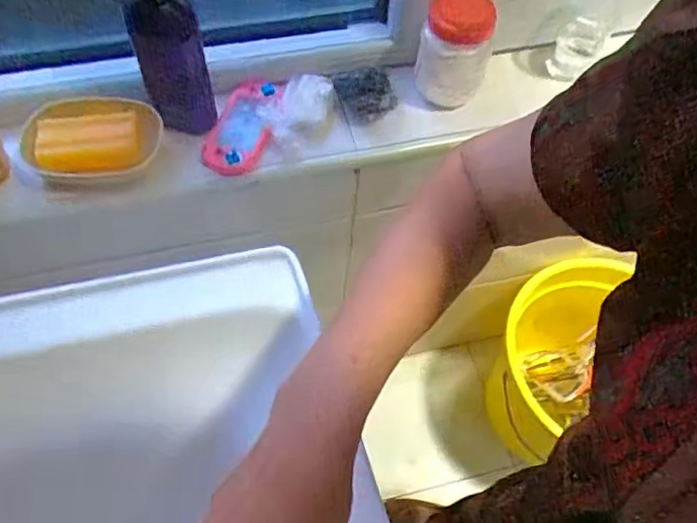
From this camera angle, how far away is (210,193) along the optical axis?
696 mm

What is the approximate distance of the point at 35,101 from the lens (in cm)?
71.4

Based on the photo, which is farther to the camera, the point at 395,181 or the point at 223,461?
the point at 395,181

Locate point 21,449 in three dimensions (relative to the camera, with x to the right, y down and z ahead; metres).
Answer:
(-0.233, 0.134, 0.414)

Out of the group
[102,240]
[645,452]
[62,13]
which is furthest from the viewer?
[102,240]

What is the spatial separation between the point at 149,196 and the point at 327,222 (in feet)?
0.751

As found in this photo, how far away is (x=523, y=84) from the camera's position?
765 millimetres

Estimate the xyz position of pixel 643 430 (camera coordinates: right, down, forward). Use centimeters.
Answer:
(14.9, 8.5, 29.8)

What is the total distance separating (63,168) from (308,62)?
321 mm

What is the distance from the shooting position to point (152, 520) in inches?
17.16

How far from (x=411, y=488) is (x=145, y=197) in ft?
2.750

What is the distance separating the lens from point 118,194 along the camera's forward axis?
2.186 feet

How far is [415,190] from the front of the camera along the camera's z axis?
2.578ft

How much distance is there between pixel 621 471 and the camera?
1.001 feet

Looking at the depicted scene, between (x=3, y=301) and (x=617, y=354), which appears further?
(x=3, y=301)

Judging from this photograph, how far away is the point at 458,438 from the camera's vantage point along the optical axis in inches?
49.14

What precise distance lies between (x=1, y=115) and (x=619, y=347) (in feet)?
2.356

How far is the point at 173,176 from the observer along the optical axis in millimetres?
679

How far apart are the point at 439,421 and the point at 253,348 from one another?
89.4cm

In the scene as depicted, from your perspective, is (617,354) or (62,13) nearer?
(617,354)

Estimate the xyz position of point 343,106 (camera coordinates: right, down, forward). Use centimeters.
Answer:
(-0.6, -18.6, 72.1)

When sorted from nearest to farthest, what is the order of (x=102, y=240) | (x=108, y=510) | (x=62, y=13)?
(x=108, y=510) → (x=62, y=13) → (x=102, y=240)

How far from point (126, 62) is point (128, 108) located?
6.6cm
